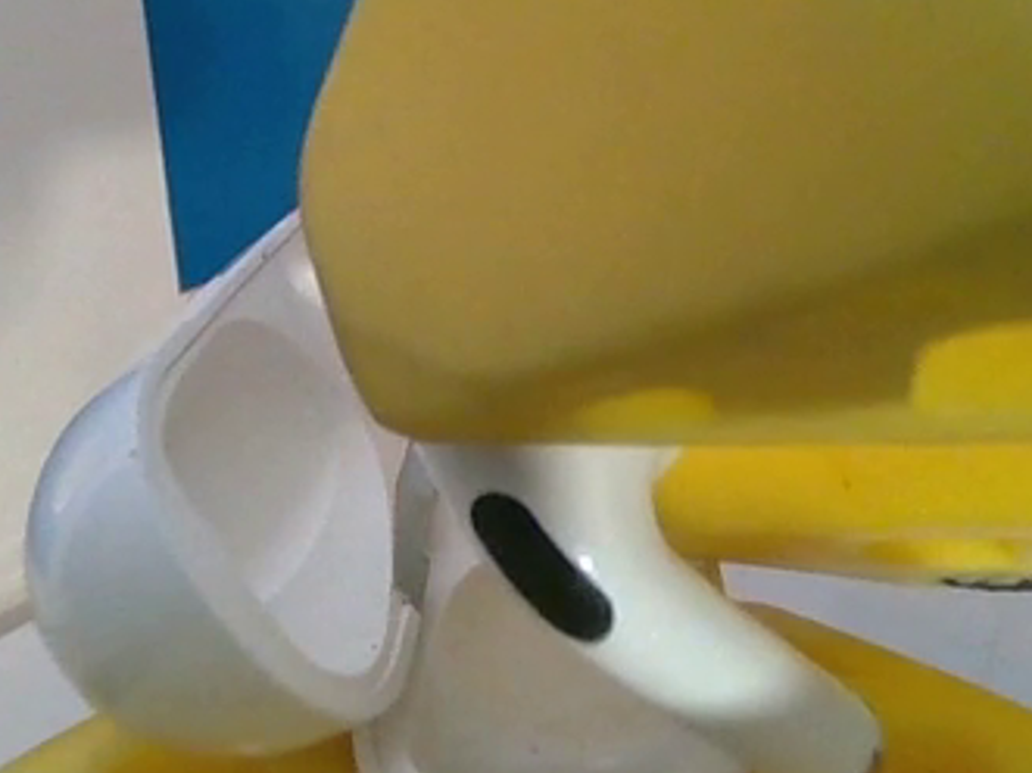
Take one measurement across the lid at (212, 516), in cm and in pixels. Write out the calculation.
Physical size ≈ 2.0 cm
Opposite edges: (140, 368), (321, 737)
Size in pixels = √((321 − 140)² + (737 − 368)²) = 411 px
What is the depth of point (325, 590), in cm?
6.1
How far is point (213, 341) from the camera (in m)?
0.070
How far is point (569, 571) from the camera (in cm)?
6.1
